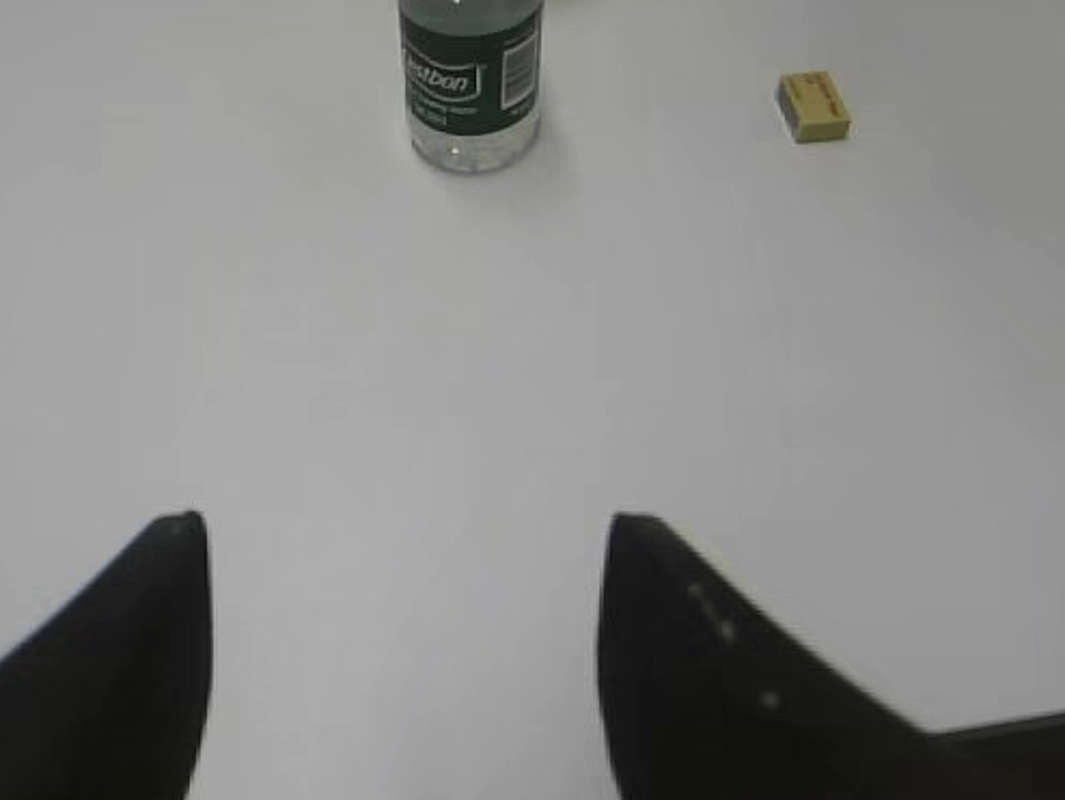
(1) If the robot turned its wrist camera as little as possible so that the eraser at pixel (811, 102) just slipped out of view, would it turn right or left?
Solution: Left.
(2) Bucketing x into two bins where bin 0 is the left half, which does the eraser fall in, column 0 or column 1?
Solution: Column 1.
